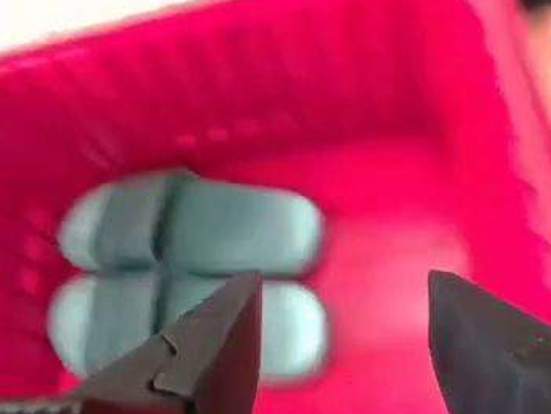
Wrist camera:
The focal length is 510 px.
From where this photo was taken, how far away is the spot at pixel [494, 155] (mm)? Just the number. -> 313
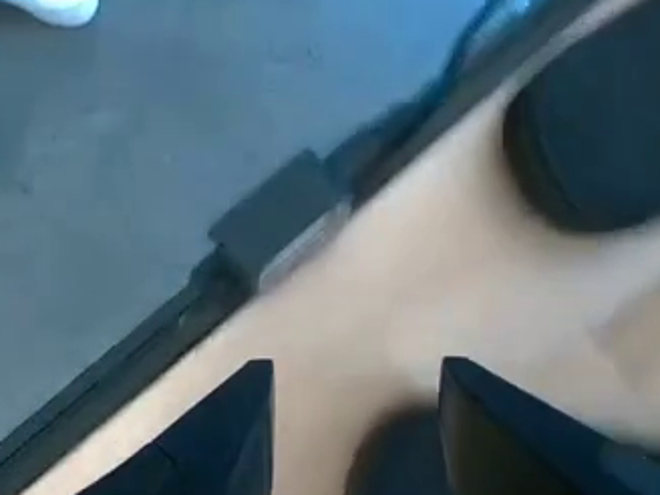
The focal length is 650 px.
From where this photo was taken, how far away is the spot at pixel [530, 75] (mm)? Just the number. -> 291
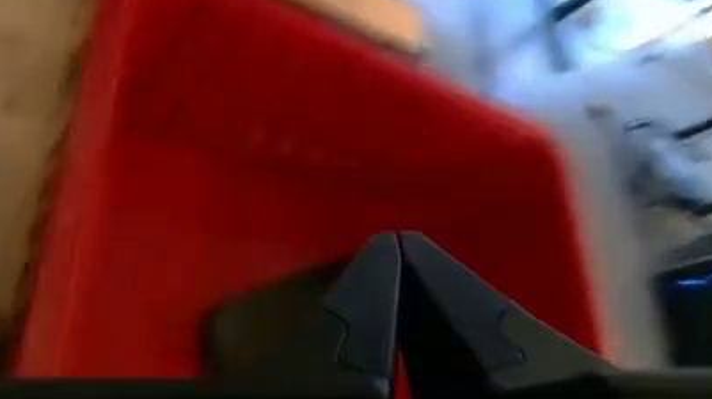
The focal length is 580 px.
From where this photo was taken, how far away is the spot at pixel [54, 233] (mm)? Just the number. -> 253
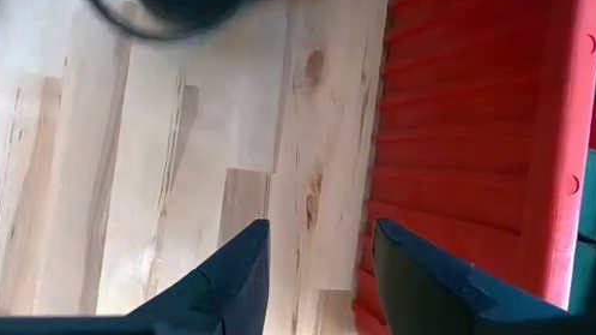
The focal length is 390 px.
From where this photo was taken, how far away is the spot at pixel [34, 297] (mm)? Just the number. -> 293
